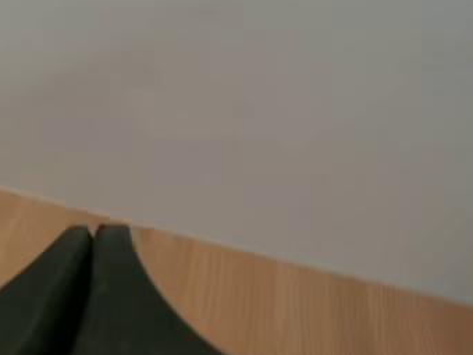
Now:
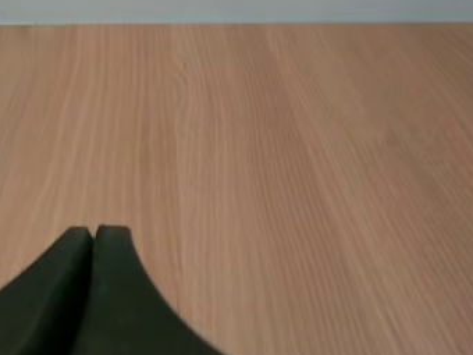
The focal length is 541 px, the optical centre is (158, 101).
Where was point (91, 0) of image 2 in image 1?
[214, 211]
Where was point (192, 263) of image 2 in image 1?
out of view
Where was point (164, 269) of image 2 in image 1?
out of view
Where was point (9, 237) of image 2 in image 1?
out of view
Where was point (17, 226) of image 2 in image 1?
out of view
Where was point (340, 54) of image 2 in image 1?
[441, 336]
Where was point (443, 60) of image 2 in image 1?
out of view
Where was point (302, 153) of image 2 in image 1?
out of view
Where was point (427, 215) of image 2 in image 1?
out of view
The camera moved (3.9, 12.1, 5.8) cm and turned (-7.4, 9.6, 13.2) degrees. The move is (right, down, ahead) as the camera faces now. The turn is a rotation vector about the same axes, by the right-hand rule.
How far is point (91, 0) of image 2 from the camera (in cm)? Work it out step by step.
Same point in image 1: (214, 211)
Lens distortion: small
With the camera's turn undone = (214, 211) rotated by (7.4, -9.6, -13.2) degrees = (139, 135)
Parallax in y = 135 - 0 = 135 px
Pixels from centre = 135 - 101 = 34 px
Depth = (focal length · move down - pixels from centre · move ahead) / parallax = (541 · 12.1 - 34 · 5.8) / 135 = (6546.1 - 197.2) / 135 = 6348.9 / 135 = 47.0 cm
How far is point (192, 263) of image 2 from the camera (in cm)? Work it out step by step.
Same point in image 1: out of view, so can't triangulate
Estimated depth ≈ 26.8 cm
